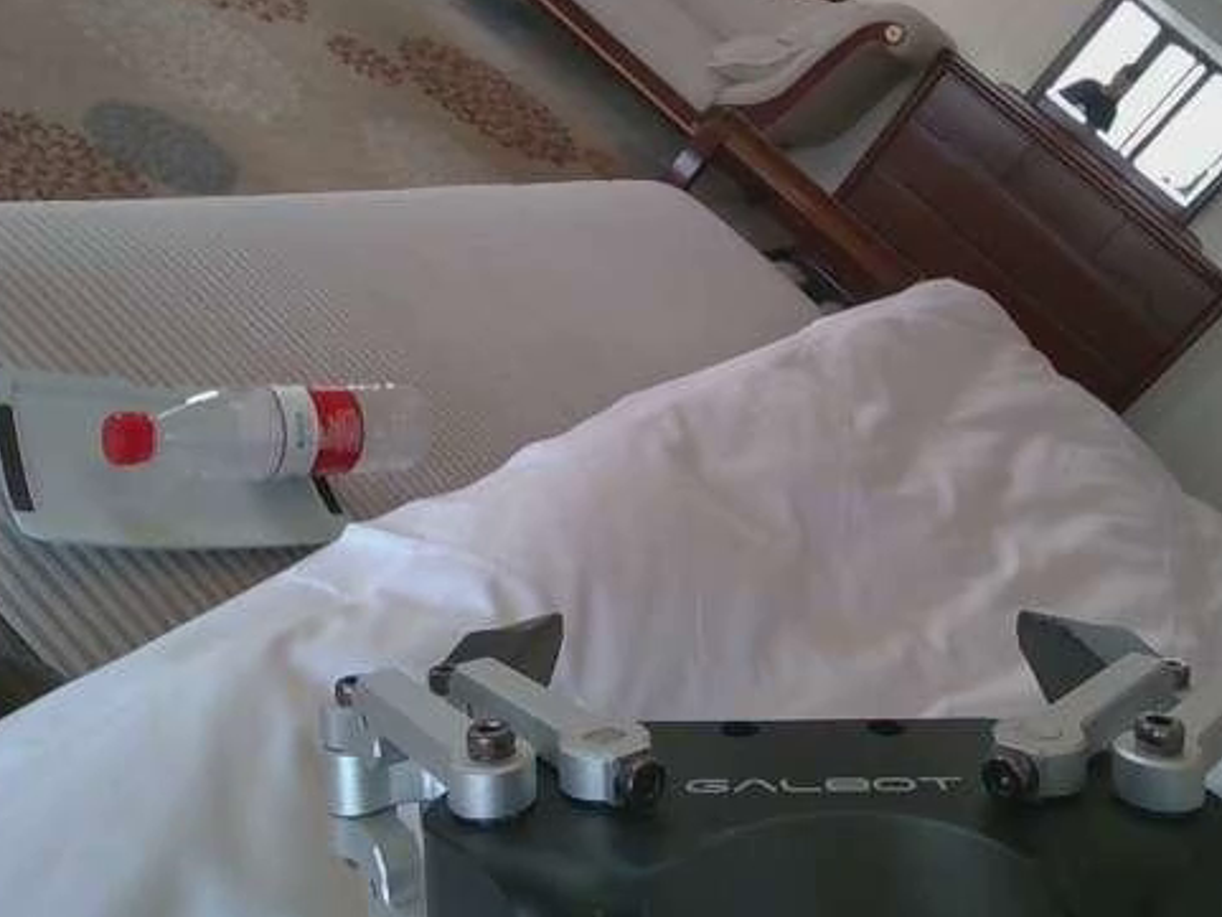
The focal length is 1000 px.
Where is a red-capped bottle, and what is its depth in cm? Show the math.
Position in the image: (255, 433)
Opposite edges: (102, 431), (428, 431)
Size in pixels = 428 - 102 = 326 px
Actual size ≈ 21.2 cm
Distance = focal length * actual size / size in pixels = 1000 * 21.2 / 326 = 65.0 cm
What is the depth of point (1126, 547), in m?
1.127
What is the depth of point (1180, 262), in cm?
293.6
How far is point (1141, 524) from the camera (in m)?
1.228
